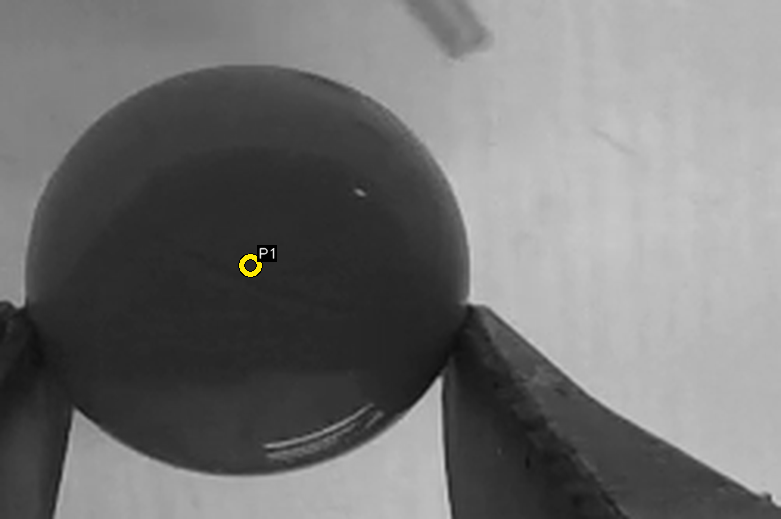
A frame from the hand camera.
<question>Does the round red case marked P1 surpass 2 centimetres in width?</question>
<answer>Yes</answer>
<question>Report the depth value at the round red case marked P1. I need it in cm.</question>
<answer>13</answer>
